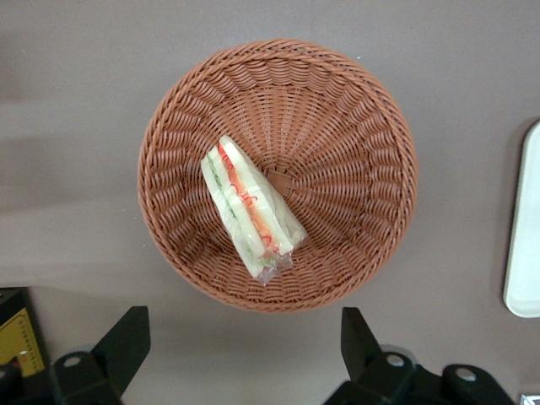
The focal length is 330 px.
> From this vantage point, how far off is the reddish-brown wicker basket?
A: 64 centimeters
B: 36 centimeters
B: 36 centimeters
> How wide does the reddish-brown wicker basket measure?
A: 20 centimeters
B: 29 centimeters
B: 29 centimeters
